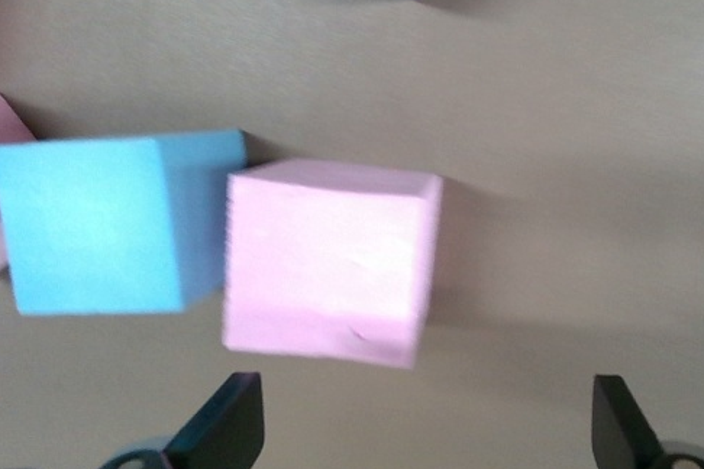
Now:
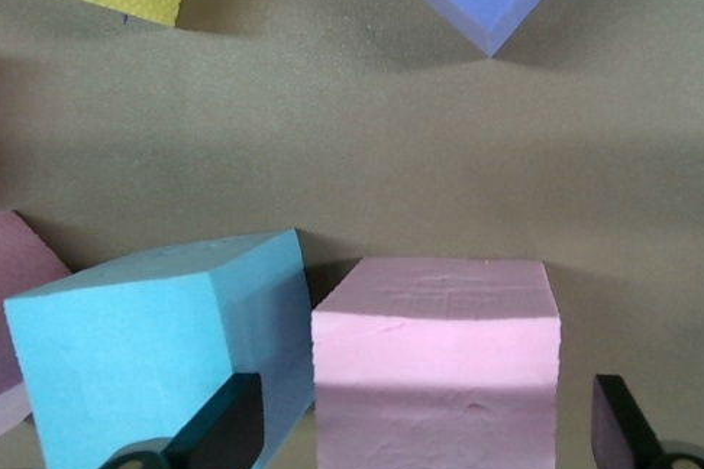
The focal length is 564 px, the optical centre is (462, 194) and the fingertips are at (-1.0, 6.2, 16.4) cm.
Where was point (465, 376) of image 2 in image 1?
[348, 238]
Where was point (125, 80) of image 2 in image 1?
out of view
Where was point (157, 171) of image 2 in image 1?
[124, 69]
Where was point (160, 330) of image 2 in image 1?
[113, 181]
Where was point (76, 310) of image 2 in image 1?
[46, 159]
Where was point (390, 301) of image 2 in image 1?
[298, 178]
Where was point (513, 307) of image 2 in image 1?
[393, 189]
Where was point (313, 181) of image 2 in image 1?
[256, 90]
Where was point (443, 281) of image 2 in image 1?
[348, 174]
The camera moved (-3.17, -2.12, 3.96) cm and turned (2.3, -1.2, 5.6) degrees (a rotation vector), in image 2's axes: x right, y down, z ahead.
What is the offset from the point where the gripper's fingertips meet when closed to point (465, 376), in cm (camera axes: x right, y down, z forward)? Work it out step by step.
In image 1: (348, 238)
Lens distortion: small
With the camera's turn undone = (348, 238) rotated by (-2.3, 1.2, -5.6) degrees = (366, 271)
Parallax in y = 271 − 376 = -105 px
Pixels from centre = 271 − 194 = 77 px
Depth = (focal length × move down − pixels from centre × move ahead) ÷ parallax = (564 × (-2.12) − 77 × 3.96) ÷ (-105) = (-1195.68 − 304.92) ÷ (-105) = -1500.6 ÷ (-105) = 14.3 cm
Right of the camera = (x − centre x) × depth ÷ focal length = (465 − 462) × 14.3 ÷ 564 = 0.1 cm
Down from the camera = (y − centre y) × depth ÷ focal length = (376 − 194) × 14.3 ÷ 564 = 4.6 cm
Offset = (right, down, depth) − fingertips = (0.1, 4.6, 14.3) − (-1.0, 6.2, 16.4) = (1.1, -1.6, -2.1) cm
If I closed now, would that point be between the fingertips? maybe
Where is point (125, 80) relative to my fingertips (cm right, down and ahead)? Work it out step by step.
In image 1: out of view, so can't triangulate
Depth ≈ 19.8 cm
Right of the camera ≈ -12.0 cm
Down from the camera ≈ -4.1 cm
Offset = (right, down, depth) − fingertips = (-12.0, -4.1, 19.8) − (-1.0, 6.2, 16.4) = (-11.0, -10.3, 3.4) cm
If I closed now, would that point be between the fingertips? no
